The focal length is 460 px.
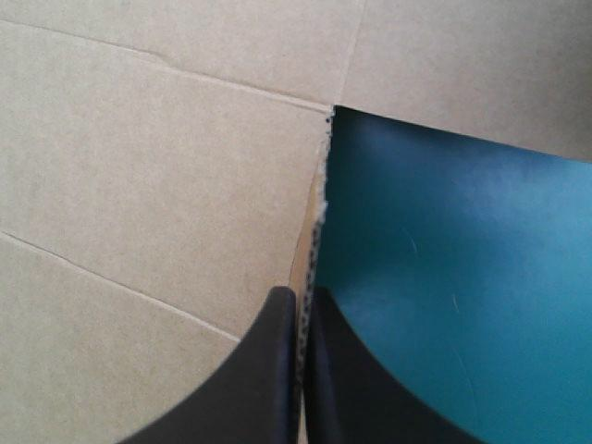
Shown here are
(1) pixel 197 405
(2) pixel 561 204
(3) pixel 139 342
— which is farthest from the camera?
(3) pixel 139 342

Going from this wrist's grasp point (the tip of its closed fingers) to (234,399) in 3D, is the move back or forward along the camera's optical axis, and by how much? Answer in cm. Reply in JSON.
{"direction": "back", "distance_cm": 5.2}

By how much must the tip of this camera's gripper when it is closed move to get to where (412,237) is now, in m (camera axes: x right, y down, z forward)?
(0.046, -0.017, 0.064)

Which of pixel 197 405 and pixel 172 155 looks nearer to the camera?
pixel 197 405

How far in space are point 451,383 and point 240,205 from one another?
0.115m

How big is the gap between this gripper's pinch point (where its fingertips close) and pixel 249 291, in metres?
0.089

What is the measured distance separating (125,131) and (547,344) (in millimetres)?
201

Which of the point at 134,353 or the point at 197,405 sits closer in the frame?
the point at 197,405

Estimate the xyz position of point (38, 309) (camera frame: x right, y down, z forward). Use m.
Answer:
(-0.133, 0.057, 0.239)

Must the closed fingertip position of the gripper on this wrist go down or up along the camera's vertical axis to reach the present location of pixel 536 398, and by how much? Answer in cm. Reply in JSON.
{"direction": "down", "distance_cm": 4.5}

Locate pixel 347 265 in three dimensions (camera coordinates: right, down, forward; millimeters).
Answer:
(22, 28, 194)

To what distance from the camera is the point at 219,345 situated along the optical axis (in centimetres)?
21.4

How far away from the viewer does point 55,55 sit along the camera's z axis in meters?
0.222

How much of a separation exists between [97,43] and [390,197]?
0.153m

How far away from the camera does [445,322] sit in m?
0.186

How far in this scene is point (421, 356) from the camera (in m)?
0.190

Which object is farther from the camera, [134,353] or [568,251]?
[134,353]

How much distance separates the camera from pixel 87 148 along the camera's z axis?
0.223 meters

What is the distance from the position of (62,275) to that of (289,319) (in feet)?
0.583

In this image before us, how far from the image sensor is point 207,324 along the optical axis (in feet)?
0.705

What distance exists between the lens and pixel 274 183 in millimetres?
200

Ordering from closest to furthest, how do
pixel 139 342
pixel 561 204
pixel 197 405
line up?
pixel 197 405, pixel 561 204, pixel 139 342

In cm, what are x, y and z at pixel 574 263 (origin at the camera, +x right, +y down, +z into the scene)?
(10.4, 2.3, 17.2)

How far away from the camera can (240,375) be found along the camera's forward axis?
78 mm

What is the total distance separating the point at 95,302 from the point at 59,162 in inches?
2.84

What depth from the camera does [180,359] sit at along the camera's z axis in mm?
220

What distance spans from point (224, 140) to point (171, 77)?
38 millimetres
